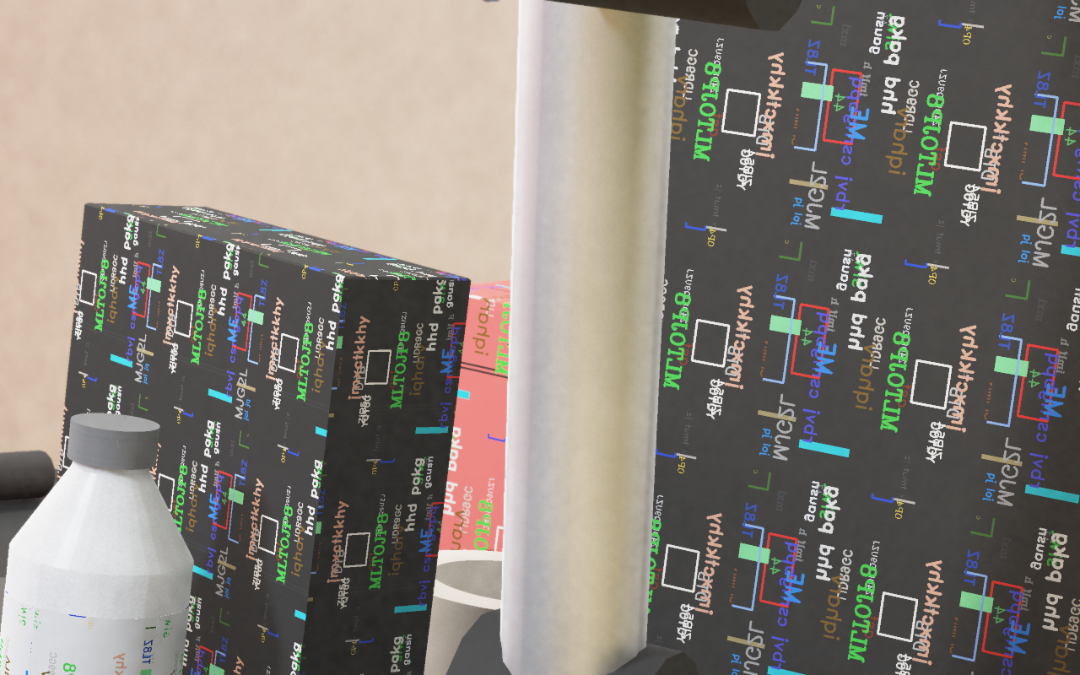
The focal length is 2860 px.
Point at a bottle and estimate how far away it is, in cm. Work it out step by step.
Location: (99, 564)
Endpoints: (13, 539), (192, 557)
Span in pixels = sqrt((192 - 13)**2 + (557 - 539)**2) = 180 px
Actual span ~ 6.0 cm
Depth = focal length * actual span / span in pixels = 2860 * 6.0 / 180 = 95.3 cm
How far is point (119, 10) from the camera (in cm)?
420.5
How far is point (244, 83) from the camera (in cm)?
408.8
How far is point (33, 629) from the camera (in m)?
0.950
